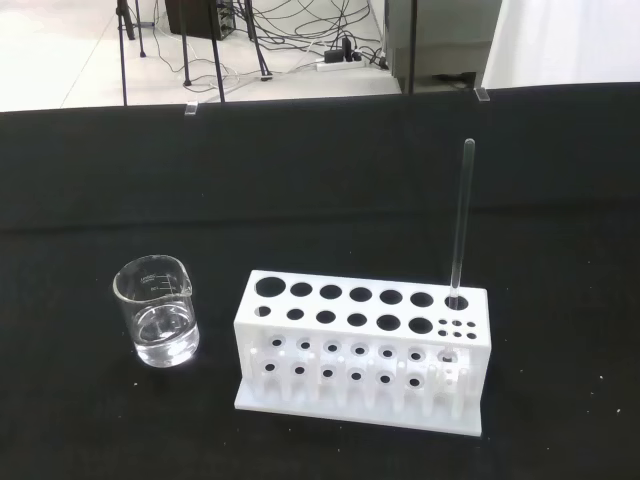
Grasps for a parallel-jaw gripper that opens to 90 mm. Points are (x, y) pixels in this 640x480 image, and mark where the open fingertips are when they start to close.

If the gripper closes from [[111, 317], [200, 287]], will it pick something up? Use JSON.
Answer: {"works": true}

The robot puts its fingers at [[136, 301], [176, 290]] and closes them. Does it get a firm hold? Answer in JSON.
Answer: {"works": false, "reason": "too_narrow"}

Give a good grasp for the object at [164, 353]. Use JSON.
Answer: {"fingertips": [[108, 311], [200, 283]]}

